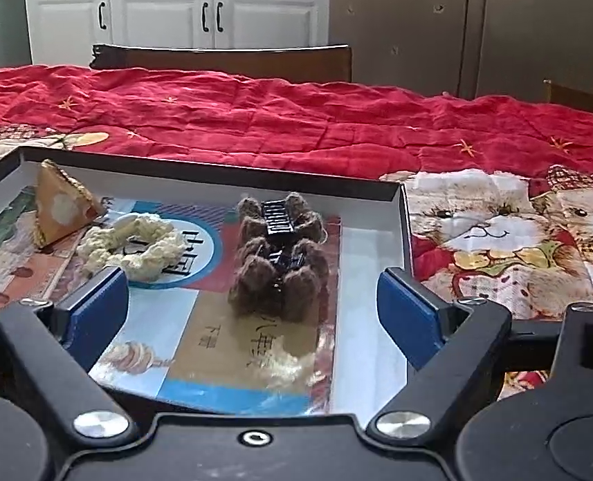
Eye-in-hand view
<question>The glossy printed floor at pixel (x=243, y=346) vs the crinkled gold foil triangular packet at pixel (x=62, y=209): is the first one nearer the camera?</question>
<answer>yes</answer>
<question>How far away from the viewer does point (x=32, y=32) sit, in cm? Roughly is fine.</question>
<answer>Point (x=32, y=32) sits about 194 centimeters away.</answer>
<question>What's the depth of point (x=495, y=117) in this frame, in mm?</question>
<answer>580 millimeters or so.</answer>
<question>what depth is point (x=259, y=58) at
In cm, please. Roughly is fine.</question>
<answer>I'd estimate 84 centimeters.</answer>
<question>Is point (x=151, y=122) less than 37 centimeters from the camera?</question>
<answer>no</answer>
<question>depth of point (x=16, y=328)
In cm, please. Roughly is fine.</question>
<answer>Close to 8 centimeters.</answer>
